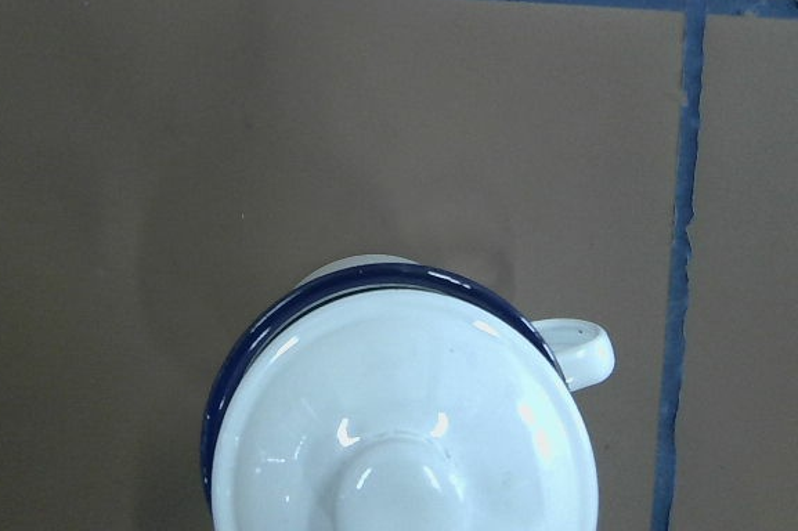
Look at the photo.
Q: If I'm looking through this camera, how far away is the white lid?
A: 0.163 m
